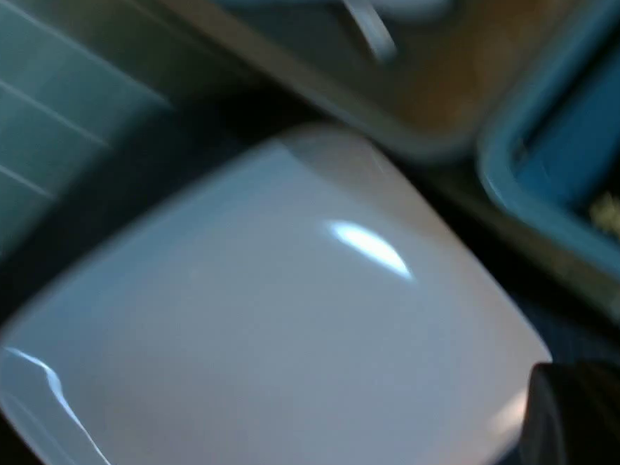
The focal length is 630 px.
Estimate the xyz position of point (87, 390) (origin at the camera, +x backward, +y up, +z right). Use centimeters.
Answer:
(-32.1, -7.8, -11.0)

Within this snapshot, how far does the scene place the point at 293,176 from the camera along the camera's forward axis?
0.34m

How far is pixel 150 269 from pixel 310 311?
86 mm

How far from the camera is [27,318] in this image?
1.038 feet

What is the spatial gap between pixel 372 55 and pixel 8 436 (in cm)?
27.3

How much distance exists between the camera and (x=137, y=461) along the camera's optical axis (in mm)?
322

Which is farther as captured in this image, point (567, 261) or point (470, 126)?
point (567, 261)

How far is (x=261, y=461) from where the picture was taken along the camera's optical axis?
33.2 centimetres

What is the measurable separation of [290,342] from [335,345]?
25 mm

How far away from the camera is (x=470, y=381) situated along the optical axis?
356 mm

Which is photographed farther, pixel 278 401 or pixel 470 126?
pixel 278 401

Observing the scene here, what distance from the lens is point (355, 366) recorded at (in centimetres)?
34.3

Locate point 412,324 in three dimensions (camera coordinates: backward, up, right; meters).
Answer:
(-0.348, -0.051, 0.056)

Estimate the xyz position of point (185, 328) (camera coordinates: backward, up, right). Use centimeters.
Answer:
(-33.0, -5.0, -6.4)

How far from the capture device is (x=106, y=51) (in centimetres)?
34.0

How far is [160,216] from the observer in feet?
1.09

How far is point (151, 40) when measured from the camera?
1.128 ft

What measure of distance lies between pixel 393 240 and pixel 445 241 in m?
0.03

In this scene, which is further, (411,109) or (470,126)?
(411,109)

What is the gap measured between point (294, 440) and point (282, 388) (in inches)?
1.09

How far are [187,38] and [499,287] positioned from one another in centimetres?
22.0
